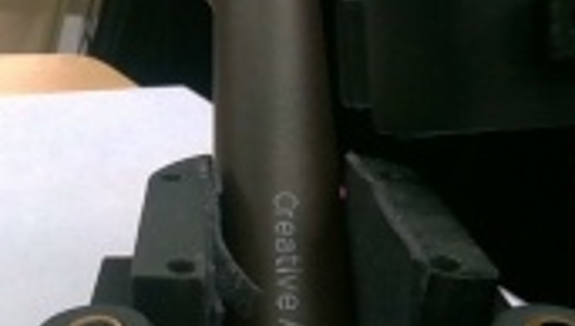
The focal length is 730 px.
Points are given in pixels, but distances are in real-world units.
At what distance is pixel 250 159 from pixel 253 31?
0.021 metres

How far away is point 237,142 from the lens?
0.099m

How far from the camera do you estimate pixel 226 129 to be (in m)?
0.101

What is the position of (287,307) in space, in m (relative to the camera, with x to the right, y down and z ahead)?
(0.000, 0.018, 0.088)

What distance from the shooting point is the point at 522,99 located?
0.287 ft

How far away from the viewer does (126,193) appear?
0.347 meters

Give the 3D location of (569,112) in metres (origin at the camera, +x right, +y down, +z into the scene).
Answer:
(0.032, -0.006, 0.088)

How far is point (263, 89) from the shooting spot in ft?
0.330

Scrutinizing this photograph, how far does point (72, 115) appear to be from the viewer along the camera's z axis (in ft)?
1.325

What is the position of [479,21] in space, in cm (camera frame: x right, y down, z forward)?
(2.1, -1.6, 8.6)

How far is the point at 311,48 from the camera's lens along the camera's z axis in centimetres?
10.6

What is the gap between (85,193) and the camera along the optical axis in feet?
1.098

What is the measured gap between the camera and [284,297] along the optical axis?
8.8 cm

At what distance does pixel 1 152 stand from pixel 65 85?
0.606ft
